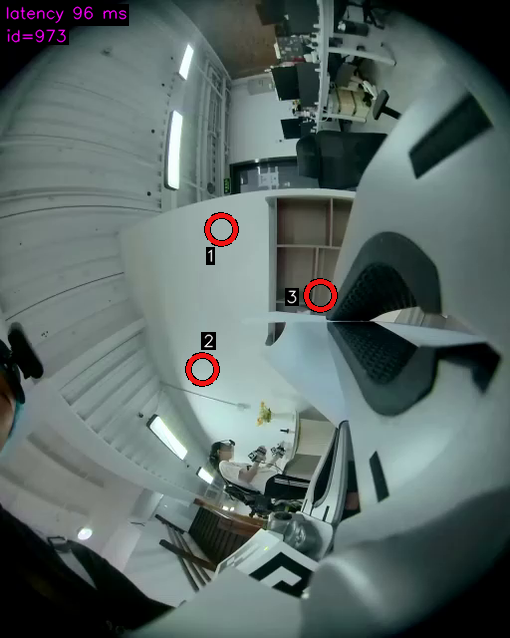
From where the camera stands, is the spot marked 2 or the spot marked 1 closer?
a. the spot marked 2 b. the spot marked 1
b. the spot marked 1
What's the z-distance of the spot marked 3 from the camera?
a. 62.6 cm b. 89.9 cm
b. 89.9 cm
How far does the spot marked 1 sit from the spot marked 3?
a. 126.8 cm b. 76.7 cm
b. 76.7 cm
